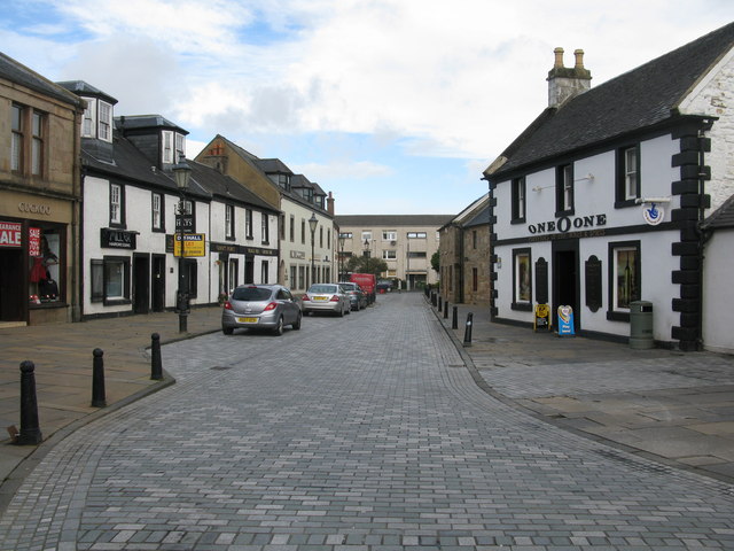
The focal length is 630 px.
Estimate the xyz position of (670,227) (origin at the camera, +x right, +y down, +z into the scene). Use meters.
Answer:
(7.62, -1.20, 15.73)

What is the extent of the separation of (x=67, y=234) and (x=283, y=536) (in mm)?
20715

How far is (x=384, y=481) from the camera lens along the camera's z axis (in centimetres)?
560

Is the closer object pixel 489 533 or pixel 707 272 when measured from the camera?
pixel 489 533

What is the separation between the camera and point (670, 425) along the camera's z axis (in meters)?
7.96

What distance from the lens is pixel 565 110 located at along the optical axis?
25.3m

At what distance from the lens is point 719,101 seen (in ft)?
51.8

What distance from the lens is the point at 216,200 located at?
1398 inches

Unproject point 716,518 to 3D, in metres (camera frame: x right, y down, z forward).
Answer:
(2.66, 1.85, 4.77)

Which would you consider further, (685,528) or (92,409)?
(92,409)

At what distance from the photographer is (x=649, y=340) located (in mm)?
16094

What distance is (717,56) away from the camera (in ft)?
52.6

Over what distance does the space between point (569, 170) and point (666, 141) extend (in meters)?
4.67

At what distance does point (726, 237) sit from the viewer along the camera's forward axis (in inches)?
581

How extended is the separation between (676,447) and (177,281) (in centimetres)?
2737

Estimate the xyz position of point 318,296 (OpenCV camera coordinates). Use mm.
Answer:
(-2361, 1028, 30344)

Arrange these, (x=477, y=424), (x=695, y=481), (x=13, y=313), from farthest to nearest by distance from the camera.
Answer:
(x=13, y=313) > (x=477, y=424) > (x=695, y=481)

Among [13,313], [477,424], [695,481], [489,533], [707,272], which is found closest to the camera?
[489,533]

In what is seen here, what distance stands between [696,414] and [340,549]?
6395mm

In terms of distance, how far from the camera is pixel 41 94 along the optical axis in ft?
67.2

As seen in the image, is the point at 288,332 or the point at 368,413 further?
the point at 288,332

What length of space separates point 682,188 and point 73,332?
1733 cm

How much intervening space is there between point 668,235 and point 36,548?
50.8 feet
